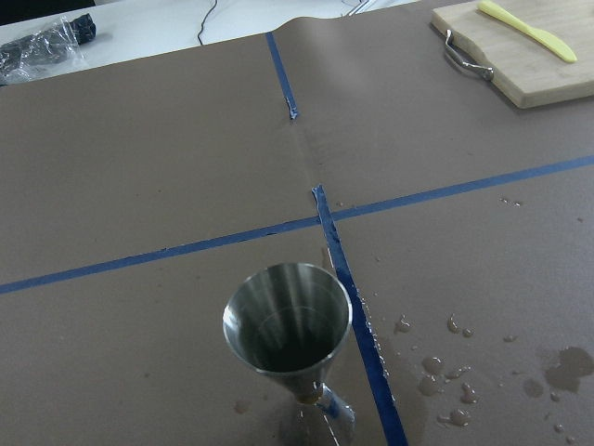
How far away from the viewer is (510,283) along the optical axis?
0.287m

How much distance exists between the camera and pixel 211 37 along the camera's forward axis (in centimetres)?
91.4

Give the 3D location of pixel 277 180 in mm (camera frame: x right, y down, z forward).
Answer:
(-19, -41, 394)

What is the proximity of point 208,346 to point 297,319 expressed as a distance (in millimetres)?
119

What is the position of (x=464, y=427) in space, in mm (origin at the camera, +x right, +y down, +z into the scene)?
(89, 108, 230)

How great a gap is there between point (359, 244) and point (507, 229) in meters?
0.109

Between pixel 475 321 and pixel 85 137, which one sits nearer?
pixel 475 321

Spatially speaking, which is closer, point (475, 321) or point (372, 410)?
point (372, 410)

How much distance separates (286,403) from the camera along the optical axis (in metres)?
0.251

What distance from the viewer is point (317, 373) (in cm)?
17.0

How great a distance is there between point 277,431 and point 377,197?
199 millimetres

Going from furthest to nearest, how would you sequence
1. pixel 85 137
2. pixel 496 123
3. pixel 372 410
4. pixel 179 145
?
1. pixel 85 137
2. pixel 179 145
3. pixel 496 123
4. pixel 372 410

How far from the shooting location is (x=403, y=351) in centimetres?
26.4

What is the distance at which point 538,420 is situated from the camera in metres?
0.228

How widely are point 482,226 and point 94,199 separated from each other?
0.344m

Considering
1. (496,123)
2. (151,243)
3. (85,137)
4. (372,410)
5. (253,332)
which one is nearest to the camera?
(253,332)

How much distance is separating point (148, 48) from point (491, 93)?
0.742 metres

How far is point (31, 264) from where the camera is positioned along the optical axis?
36.1 cm

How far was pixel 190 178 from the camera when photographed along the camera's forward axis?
1.352 feet

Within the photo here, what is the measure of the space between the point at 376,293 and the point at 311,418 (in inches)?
3.70

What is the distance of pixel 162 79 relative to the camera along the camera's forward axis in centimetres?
56.9

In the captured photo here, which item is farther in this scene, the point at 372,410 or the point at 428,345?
the point at 428,345

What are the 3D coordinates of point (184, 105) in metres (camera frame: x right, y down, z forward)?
(-0.134, -0.142, 0.512)
